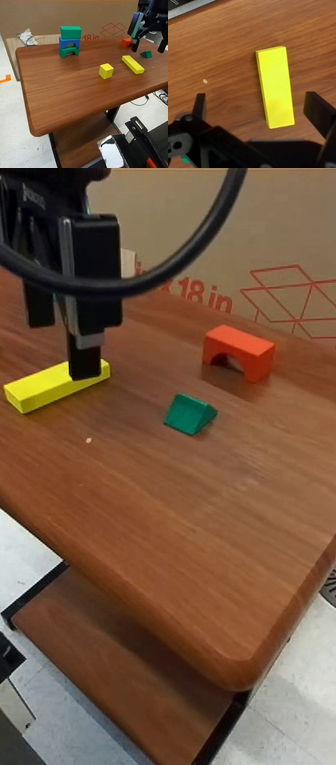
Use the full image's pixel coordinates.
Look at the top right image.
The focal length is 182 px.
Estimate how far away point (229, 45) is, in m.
0.21
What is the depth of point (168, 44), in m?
0.20
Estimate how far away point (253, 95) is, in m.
0.22
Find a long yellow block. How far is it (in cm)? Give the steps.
Position in the image: (276, 88)
Opposite edges: (270, 48), (281, 127)
Apparent span = √((281 - 270)² + (127 - 48)²) = 80 px
Real span ≈ 9.3 cm
Depth = focal length · real span / apparent span = 182 · 9.3 / 80 = 21.2 cm
